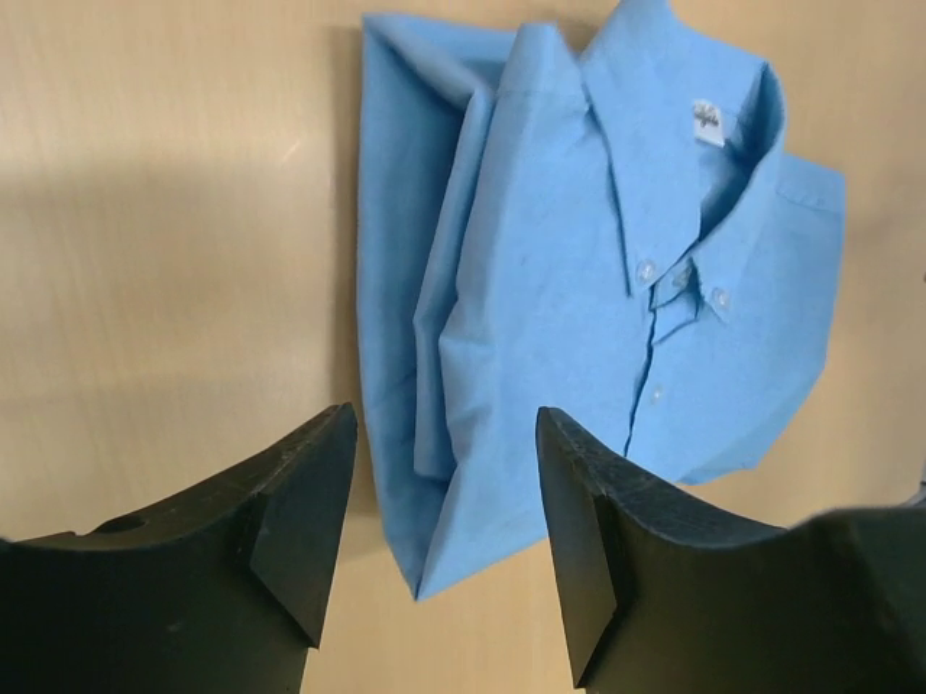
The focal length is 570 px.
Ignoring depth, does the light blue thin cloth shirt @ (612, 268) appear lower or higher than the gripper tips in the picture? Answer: higher
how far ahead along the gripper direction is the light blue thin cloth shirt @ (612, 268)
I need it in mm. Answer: 102
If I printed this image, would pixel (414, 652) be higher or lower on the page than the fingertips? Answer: lower
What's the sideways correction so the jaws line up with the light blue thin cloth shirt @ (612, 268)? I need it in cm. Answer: right: 6.9
